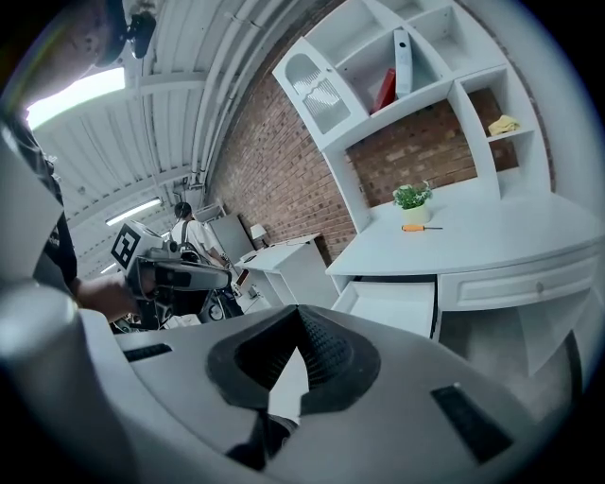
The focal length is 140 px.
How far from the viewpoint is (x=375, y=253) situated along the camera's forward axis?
50.7 cm

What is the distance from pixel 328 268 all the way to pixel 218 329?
0.546 metres

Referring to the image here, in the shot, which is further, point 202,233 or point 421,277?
point 202,233

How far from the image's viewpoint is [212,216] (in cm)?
295.9

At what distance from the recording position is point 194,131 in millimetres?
1673

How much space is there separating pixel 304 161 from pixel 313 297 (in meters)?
1.213

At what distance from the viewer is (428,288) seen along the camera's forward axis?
365mm

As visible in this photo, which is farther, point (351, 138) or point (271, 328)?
point (351, 138)

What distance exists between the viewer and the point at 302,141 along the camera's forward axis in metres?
1.076

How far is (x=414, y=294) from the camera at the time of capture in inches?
16.08

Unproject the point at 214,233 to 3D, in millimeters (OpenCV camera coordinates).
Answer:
(-1406, -52, 2149)

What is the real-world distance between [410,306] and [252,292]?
240.3cm

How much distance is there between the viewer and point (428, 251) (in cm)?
34.9

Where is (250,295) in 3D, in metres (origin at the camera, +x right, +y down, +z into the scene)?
(-0.883, 1.060, 2.366)

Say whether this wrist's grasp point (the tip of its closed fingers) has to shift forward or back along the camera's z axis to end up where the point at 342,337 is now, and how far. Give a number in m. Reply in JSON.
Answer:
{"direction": "back", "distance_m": 0.045}

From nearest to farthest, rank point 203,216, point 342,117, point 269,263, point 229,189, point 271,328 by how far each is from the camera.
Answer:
point 271,328
point 342,117
point 269,263
point 229,189
point 203,216

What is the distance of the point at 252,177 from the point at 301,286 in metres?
1.473

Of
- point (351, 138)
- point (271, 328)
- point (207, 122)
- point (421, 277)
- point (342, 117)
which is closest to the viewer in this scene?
point (271, 328)

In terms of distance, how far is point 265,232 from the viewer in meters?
2.020

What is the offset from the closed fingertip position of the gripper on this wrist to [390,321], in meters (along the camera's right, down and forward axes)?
(0.330, 0.250, 0.302)

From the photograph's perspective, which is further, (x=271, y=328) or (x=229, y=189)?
(x=229, y=189)

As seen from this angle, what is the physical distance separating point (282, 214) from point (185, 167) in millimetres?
2534

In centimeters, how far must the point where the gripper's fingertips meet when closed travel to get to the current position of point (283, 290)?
135.9

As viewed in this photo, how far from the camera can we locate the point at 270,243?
7.107ft

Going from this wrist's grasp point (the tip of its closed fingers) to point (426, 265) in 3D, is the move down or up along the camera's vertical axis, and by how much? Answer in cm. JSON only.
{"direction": "down", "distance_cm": 2.6}

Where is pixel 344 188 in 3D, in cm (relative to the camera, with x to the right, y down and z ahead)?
(25.4, -26.8, 75.9)

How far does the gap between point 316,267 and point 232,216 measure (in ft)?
6.144
